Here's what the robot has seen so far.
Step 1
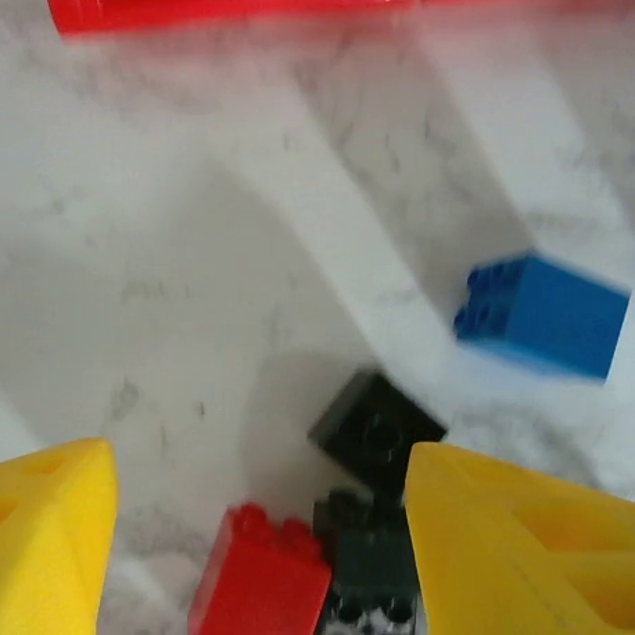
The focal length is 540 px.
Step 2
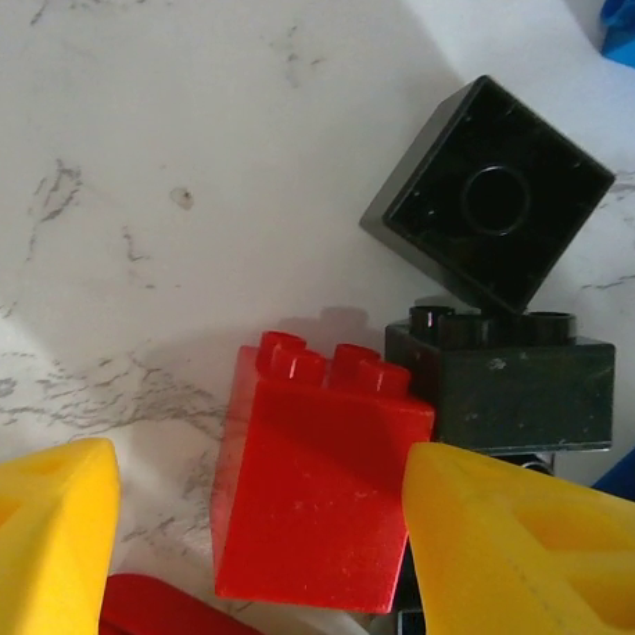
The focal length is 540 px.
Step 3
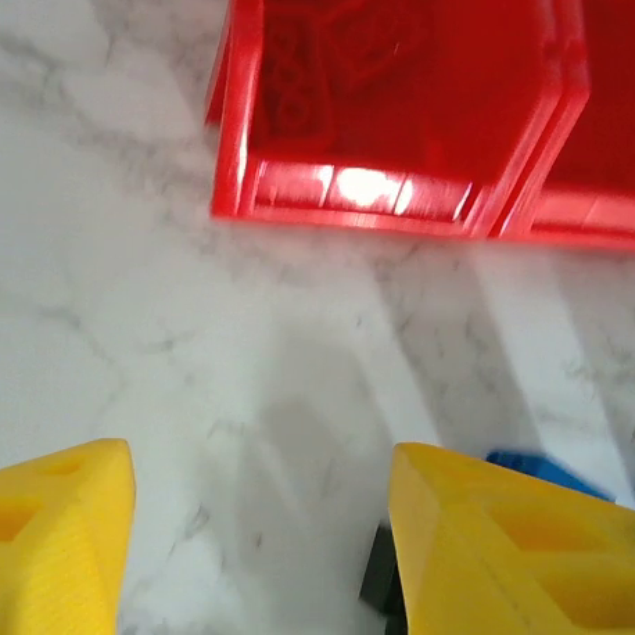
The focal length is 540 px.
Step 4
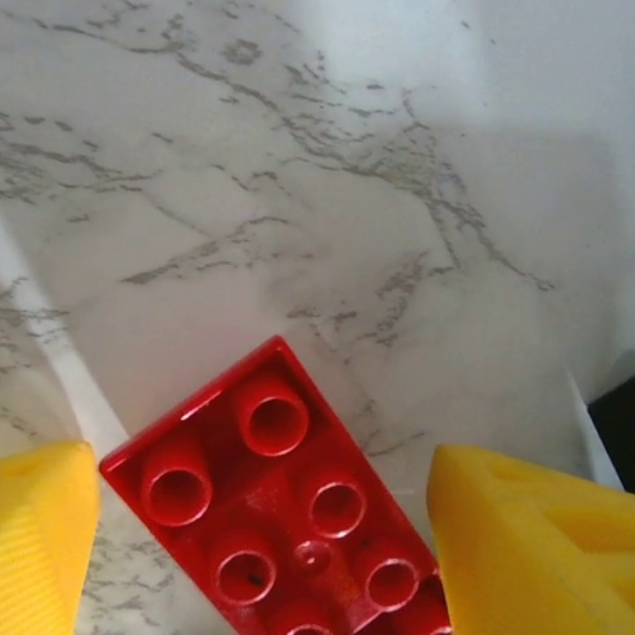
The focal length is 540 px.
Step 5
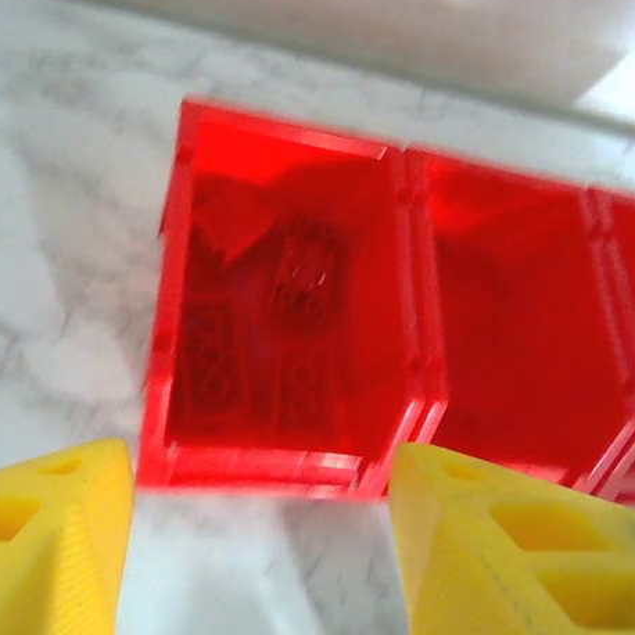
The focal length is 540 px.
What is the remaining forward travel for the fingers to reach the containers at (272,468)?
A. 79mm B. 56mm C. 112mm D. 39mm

C.

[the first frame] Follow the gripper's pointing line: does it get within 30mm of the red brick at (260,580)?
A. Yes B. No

B.

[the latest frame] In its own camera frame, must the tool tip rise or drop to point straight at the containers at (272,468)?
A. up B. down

B.

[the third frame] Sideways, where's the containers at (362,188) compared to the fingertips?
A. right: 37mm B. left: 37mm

A.

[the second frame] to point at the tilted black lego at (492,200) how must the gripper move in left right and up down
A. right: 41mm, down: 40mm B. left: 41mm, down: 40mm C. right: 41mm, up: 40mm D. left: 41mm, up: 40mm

C.

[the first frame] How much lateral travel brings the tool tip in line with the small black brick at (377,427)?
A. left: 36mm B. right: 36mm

B.

